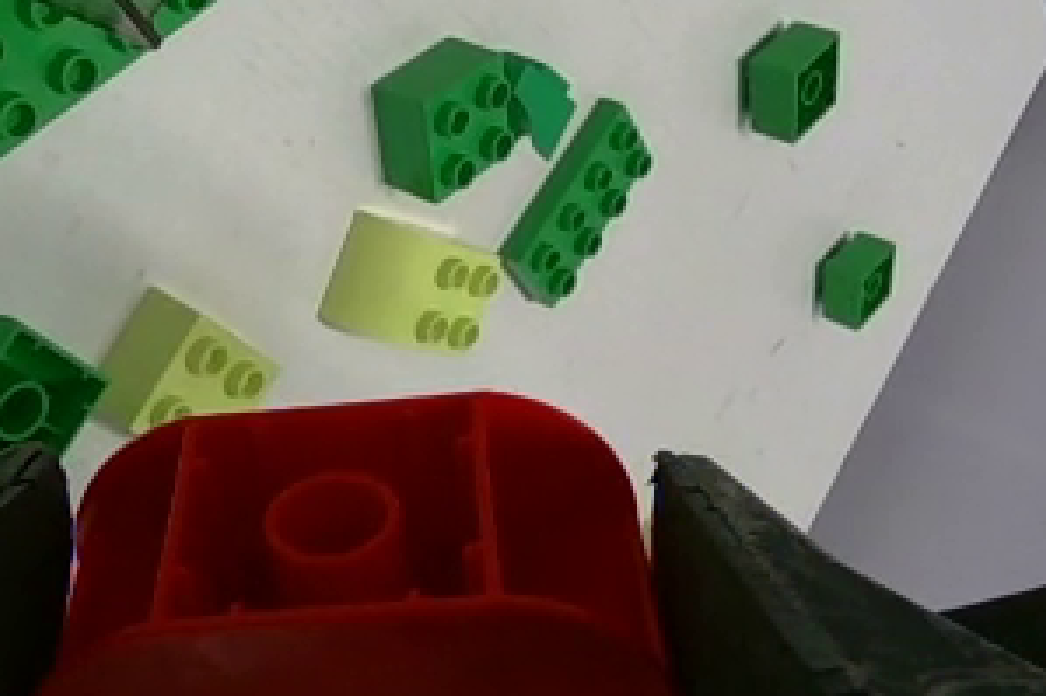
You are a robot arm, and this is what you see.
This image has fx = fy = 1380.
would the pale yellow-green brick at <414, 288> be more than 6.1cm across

No.

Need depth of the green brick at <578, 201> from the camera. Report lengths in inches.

Approximately 17.4in.

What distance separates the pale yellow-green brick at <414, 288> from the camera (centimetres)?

Approximately 37.9cm.

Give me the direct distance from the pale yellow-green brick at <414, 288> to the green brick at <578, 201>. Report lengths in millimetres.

Approximately 87mm.

